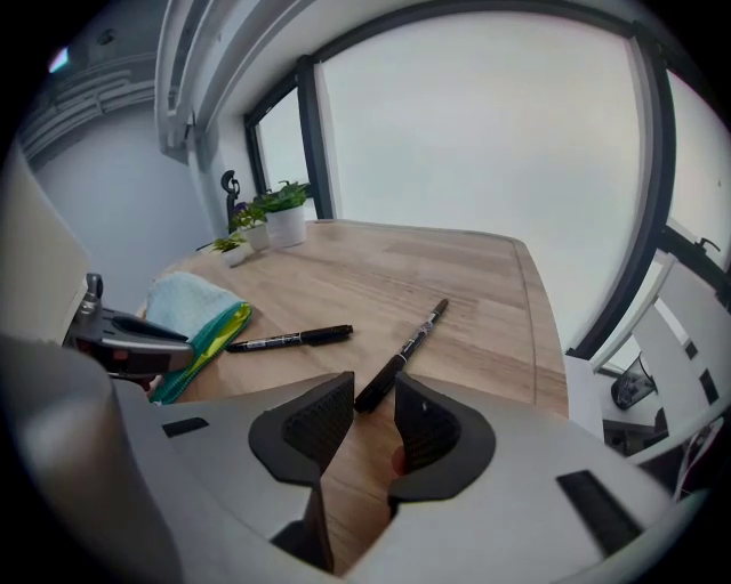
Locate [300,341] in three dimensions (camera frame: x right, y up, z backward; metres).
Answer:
(-0.067, -0.048, -0.151)

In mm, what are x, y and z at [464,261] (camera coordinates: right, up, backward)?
(157, 49, -274)

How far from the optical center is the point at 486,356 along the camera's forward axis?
0.12m

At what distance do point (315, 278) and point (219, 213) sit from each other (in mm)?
2455

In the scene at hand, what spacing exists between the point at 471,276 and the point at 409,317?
0.425 feet

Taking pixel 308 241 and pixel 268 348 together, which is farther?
pixel 308 241

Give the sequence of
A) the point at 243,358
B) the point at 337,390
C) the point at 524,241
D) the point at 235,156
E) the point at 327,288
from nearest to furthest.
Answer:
the point at 337,390 → the point at 243,358 → the point at 327,288 → the point at 524,241 → the point at 235,156

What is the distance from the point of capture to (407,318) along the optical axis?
17.3cm

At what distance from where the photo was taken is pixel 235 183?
1.04 meters

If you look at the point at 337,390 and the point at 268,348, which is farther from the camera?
the point at 268,348

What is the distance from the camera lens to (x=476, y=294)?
195 mm

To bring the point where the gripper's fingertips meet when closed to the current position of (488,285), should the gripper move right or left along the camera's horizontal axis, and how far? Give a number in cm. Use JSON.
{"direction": "right", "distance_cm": 16.4}

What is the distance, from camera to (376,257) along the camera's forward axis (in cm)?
31.5

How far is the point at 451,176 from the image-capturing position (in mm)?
635

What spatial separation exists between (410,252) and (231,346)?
311 millimetres

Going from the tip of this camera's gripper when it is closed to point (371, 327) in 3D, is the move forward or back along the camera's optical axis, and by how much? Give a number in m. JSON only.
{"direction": "forward", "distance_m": 0.061}

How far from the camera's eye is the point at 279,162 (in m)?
1.17

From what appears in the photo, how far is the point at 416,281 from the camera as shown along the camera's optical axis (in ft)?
0.76

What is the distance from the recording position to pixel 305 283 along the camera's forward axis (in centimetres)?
25.6

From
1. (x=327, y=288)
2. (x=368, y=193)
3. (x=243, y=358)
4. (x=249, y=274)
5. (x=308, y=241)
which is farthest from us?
(x=368, y=193)

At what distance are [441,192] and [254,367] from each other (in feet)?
2.90

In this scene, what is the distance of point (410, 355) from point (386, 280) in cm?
12.8

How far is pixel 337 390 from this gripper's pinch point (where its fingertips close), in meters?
0.02

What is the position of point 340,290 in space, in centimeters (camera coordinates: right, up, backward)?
(-4.3, 0.0, -23.0)

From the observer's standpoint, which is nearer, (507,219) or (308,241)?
(308,241)

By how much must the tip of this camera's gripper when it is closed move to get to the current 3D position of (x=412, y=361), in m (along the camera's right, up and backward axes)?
(0.039, -0.004, -0.026)

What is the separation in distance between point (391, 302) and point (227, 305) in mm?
198
